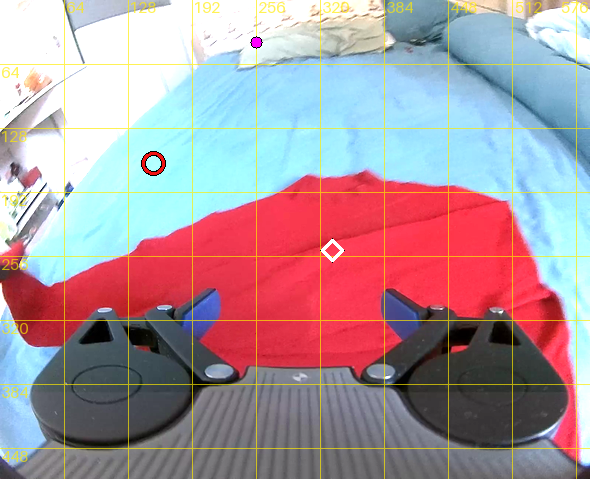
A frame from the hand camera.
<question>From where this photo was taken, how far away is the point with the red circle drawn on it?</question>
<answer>49.8 centimetres</answer>
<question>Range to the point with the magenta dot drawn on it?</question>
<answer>91.6 centimetres</answer>
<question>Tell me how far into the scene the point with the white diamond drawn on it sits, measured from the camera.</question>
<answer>28.3 centimetres</answer>
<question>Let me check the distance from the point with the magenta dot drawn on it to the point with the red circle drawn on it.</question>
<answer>77.7 centimetres</answer>
